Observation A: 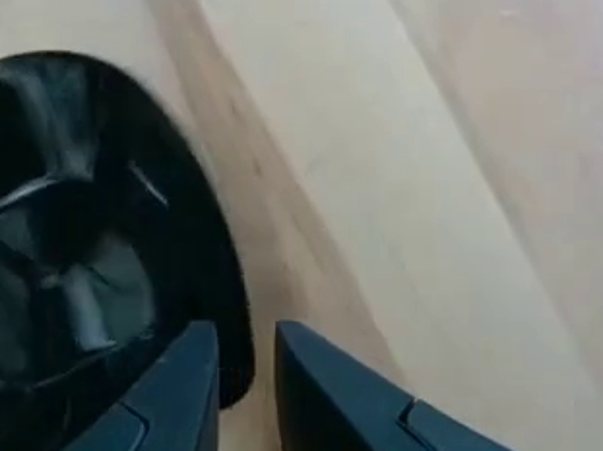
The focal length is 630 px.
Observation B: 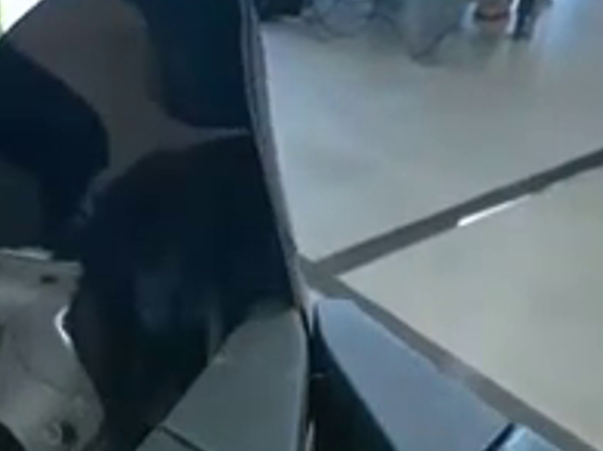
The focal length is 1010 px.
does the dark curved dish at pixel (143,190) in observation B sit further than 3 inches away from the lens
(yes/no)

Yes

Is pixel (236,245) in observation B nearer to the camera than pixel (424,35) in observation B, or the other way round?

Pixel (236,245) in observation B is nearer.

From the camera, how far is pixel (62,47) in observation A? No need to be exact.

7 inches, roughly.

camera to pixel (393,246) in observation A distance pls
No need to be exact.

Roughly 5 inches from the viewpoint.

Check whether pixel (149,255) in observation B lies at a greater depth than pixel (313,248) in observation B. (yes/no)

No

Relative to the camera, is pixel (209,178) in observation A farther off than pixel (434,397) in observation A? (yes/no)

Yes

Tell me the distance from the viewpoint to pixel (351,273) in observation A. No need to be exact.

5 inches from the camera.

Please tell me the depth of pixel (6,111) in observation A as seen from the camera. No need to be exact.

Depth: 5 inches.

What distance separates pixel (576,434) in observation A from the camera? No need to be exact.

About 5 inches.

